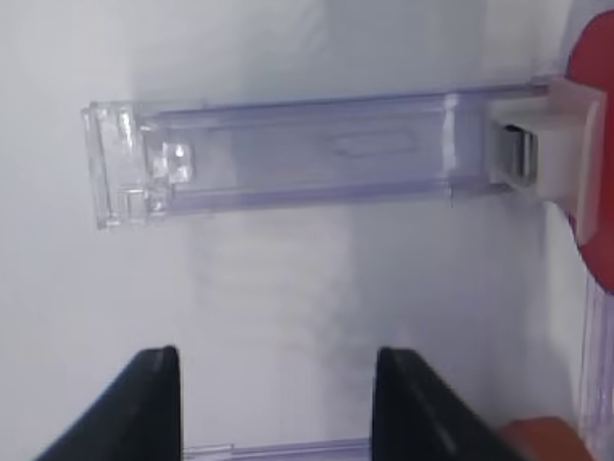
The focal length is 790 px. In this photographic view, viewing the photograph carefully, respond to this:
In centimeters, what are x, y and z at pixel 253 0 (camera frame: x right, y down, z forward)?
(-1.6, -7.0, 23.8)

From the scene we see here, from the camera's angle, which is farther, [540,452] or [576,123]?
[540,452]

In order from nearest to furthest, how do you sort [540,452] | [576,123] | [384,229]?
[576,123]
[540,452]
[384,229]

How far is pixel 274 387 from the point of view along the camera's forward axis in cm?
28.2

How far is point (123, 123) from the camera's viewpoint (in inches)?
9.70

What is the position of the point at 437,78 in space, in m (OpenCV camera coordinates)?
(0.041, -0.048, 0.251)

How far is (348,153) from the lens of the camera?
0.257 metres

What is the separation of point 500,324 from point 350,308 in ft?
0.176

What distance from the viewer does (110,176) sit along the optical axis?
25.2cm

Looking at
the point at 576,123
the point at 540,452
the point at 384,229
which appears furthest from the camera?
the point at 384,229

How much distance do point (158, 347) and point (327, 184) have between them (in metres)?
0.082

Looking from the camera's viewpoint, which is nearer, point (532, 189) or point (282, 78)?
point (532, 189)

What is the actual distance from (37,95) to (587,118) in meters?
0.161

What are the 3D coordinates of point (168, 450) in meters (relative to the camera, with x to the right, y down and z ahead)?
(-0.018, 0.029, 0.106)

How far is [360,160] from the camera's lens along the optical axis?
0.258 meters

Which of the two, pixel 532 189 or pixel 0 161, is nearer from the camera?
pixel 532 189

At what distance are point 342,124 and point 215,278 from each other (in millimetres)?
67

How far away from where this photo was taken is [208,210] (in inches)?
10.19

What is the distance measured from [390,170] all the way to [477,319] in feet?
0.210

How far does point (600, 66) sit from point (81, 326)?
18.1cm

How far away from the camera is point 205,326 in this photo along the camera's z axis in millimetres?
272

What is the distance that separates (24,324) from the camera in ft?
0.871

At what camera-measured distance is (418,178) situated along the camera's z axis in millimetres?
262
